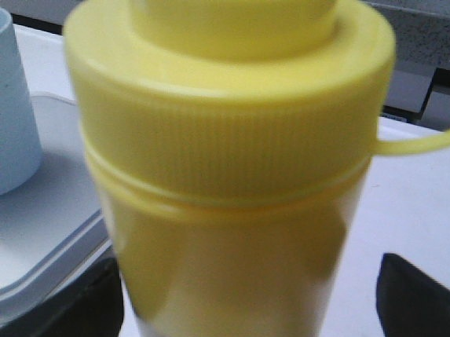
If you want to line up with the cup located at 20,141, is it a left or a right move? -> Left
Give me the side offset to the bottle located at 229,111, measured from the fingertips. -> Left: 0.6 cm
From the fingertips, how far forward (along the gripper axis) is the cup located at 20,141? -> Approximately 9.9 cm
